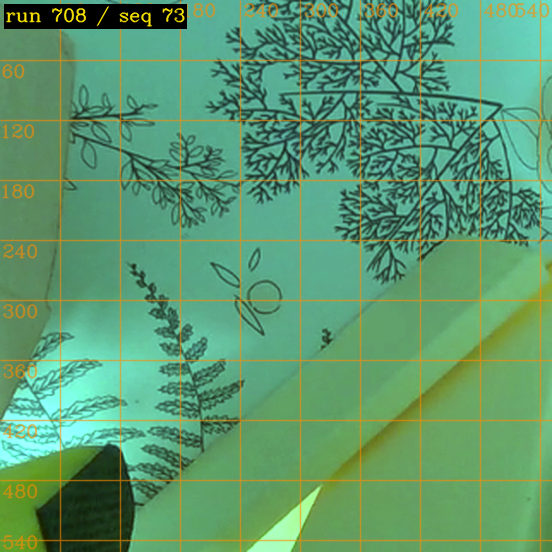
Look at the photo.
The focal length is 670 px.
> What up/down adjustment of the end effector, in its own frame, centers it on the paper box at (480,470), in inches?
up 0.1 inches
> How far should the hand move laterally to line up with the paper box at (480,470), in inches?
right 0.6 inches
